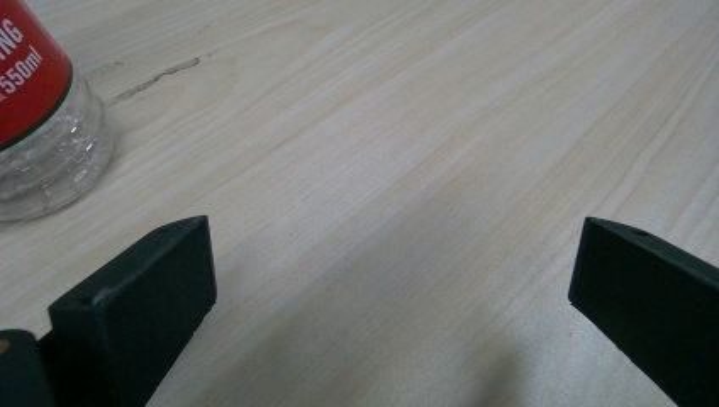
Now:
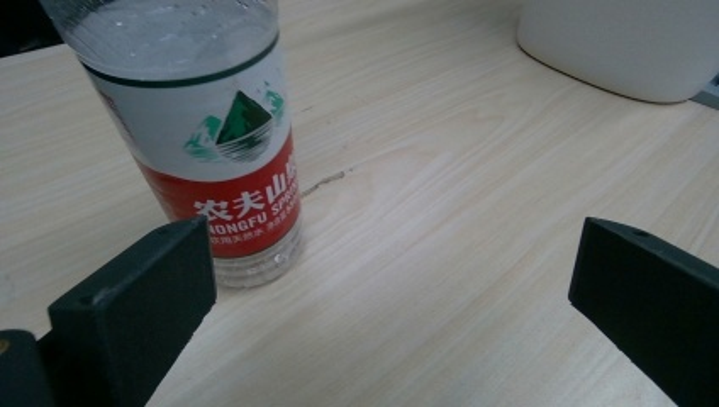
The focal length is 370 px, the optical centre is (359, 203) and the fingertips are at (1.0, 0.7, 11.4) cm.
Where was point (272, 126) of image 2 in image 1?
out of view
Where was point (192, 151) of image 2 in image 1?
out of view
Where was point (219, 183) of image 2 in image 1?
out of view
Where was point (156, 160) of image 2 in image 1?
out of view
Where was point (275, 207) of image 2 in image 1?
out of view
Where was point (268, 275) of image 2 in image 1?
[56, 201]
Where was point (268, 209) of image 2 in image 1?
out of view
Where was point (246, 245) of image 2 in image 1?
out of view
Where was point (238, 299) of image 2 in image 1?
[8, 236]
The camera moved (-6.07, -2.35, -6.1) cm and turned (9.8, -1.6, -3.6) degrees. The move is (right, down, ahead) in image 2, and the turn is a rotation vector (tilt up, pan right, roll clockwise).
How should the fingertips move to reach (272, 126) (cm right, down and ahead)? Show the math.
In image 1: out of view, so can't triangulate
Depth ≈ 13.1 cm
Right of the camera = (x − centre x) × depth ÷ focal length = (272 − 359) × 13.1 ÷ 370 = -3.1 cm
Down from the camera = (y − centre y) × depth ÷ focal length = (126 − 203) × 13.1 ÷ 370 = -2.7 cm
From the fingertips = (right, down, depth) − fingertips = (-3.1, -2.7, 13.1) − (1.0, 0.7, 11.4) = (-4.1, -3.4, 1.7) cm
Between the fingers? no
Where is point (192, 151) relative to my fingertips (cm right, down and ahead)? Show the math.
In image 1: out of view, so can't triangulate
Depth ≈ 11.9 cm
Right of the camera = (x − centre x) × depth ÷ focal length = (192 − 359) × 11.9 ÷ 370 = -5.4 cm
Down from the camera = (y − centre y) × depth ÷ focal length = (151 − 203) × 11.9 ÷ 370 = -1.7 cm
From the fingertips = (right, down, depth) − fingertips = (-5.4, -1.7, 11.9) − (1.0, 0.7, 11.4) = (-6.4, -2.4, 0.5) cm
Between the fingers? no
